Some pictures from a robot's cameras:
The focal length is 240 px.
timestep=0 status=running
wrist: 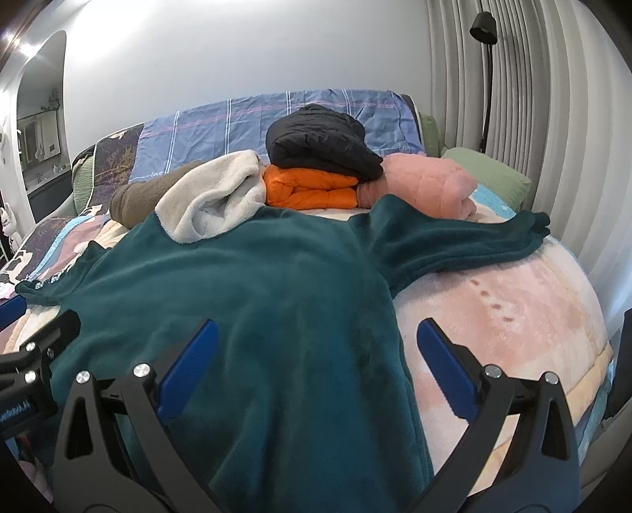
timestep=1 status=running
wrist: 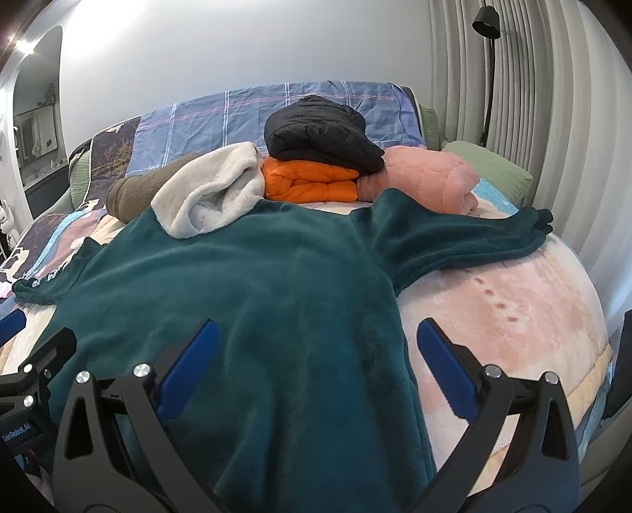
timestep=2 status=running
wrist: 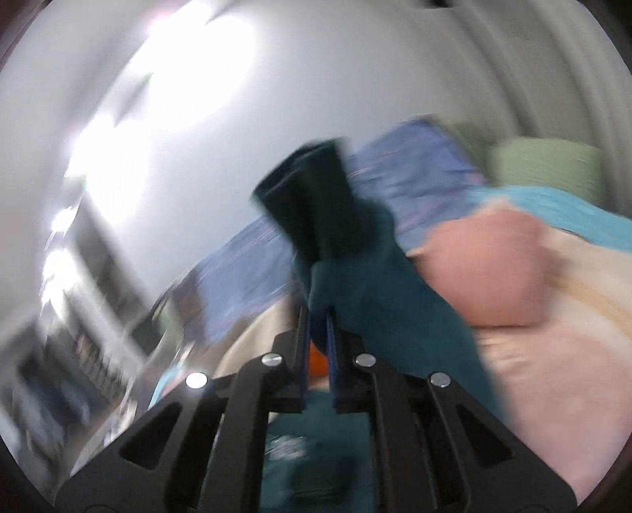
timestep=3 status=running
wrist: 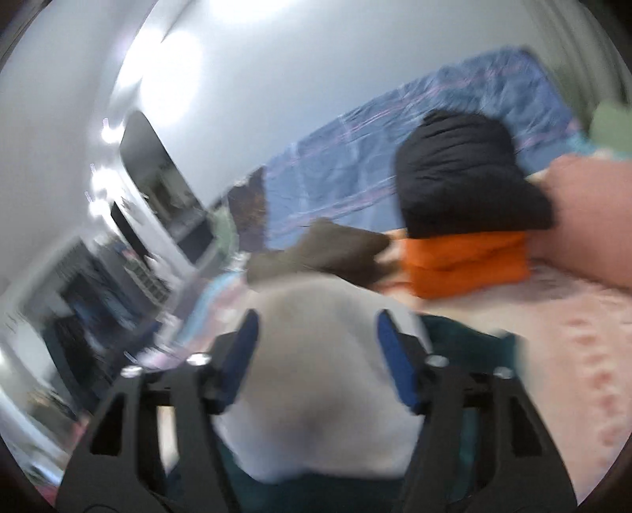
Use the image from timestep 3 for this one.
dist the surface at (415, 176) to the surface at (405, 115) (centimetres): 68.2
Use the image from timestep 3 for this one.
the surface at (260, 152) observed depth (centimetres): 134.0
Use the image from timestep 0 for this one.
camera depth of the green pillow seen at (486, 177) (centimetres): 73.0
